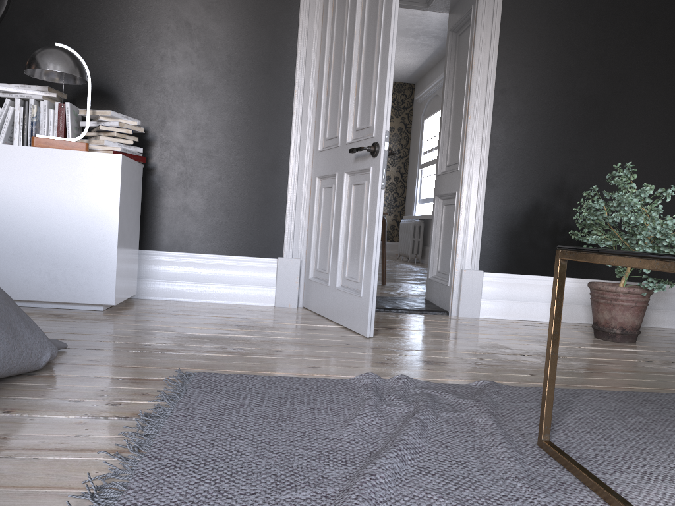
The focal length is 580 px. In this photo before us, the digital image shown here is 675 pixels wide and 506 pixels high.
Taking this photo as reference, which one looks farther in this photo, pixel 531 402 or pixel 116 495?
pixel 531 402

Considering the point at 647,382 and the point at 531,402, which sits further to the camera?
the point at 647,382

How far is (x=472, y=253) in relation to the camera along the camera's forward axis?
414cm

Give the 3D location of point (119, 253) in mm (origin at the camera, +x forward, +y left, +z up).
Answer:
(3310, 1234, 61)

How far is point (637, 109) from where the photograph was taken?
4242 millimetres

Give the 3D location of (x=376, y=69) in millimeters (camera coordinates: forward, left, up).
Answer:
(3150, -208, 1053)

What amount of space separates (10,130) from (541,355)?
328cm

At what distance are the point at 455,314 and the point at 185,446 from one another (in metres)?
3.01

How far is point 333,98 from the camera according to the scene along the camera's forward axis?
147 inches

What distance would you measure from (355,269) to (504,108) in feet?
5.81

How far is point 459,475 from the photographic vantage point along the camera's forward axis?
1385 mm

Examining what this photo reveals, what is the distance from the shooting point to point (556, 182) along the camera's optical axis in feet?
13.8

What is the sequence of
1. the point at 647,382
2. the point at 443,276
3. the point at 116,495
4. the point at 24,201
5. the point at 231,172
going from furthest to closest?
the point at 443,276, the point at 231,172, the point at 24,201, the point at 647,382, the point at 116,495

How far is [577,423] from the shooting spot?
6.07ft

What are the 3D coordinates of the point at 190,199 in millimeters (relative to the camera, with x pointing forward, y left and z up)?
(3917, 983, 434)

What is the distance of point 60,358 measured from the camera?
2217 mm

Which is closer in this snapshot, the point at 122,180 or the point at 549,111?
the point at 122,180

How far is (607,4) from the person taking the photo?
416cm

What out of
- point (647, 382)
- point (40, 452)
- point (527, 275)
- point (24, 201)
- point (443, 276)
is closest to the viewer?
point (40, 452)

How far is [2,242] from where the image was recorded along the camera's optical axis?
10.4ft

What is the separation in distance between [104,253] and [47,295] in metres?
0.39

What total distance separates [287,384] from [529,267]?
2.71m

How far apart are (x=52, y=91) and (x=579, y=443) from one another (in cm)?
338
